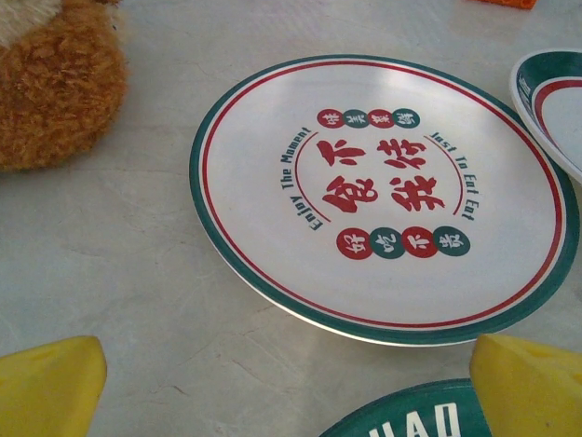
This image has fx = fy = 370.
[request] Camera distance of the spot at pixel [308, 408]?
[reply] 5.0 in
[request] Camera distance of the brown plush toy at pixel [47, 77]?
[reply] 5.9 in
[request] Camera distance of the teal-rimmed plate at pixel [384, 193]?
[reply] 7.2 in
